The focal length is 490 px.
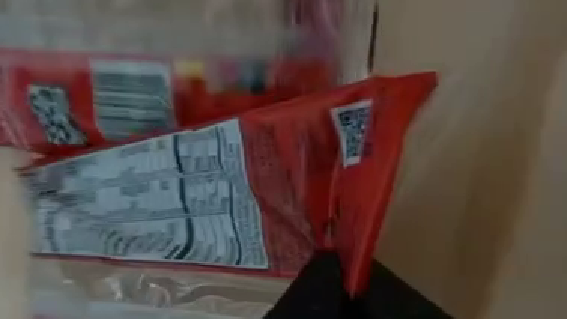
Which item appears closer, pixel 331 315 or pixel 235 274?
pixel 331 315

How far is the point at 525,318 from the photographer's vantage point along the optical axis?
0.409ft

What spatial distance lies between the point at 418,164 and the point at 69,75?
0.332 feet

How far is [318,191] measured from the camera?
0.12m

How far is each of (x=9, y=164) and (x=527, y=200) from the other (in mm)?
170

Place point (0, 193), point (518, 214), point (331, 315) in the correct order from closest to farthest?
point (331, 315), point (518, 214), point (0, 193)

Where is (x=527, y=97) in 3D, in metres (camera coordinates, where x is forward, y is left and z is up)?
(0.125, -0.064, 0.016)

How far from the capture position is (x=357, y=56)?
134 mm

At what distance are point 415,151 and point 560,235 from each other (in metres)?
0.04

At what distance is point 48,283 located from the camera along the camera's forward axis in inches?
6.64

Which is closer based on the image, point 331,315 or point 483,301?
point 331,315

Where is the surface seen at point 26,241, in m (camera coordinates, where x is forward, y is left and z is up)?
(0.175, 0.092, -0.029)

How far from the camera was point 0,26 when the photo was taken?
0.468 ft

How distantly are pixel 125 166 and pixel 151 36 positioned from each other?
0.04 meters

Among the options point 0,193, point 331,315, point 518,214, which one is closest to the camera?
point 331,315

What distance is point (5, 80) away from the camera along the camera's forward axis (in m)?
0.15

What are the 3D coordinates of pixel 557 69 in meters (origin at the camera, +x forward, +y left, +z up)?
(0.123, -0.070, 0.023)

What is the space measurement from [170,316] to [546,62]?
0.13 metres

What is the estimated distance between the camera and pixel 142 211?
0.14 m

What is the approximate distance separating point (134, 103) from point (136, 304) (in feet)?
0.21

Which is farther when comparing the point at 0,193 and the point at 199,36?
the point at 0,193

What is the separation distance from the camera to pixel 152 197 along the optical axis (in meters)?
0.14

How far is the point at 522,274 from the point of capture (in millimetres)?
125
